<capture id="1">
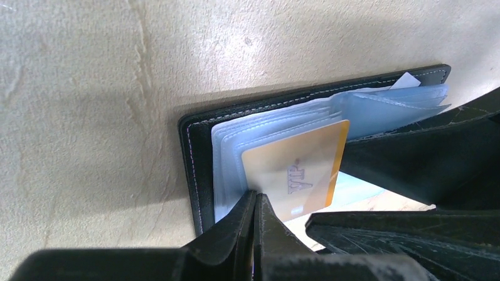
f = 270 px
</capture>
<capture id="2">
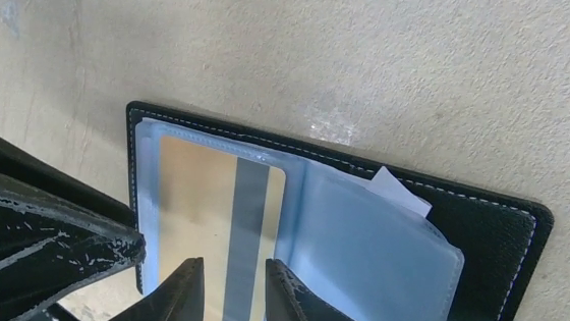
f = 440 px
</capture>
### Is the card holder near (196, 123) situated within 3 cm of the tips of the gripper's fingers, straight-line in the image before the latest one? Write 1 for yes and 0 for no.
0

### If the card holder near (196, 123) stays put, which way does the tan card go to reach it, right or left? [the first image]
left

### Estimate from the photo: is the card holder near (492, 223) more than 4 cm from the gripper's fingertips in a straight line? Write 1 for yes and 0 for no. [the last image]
1

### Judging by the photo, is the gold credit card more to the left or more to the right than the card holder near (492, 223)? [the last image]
left

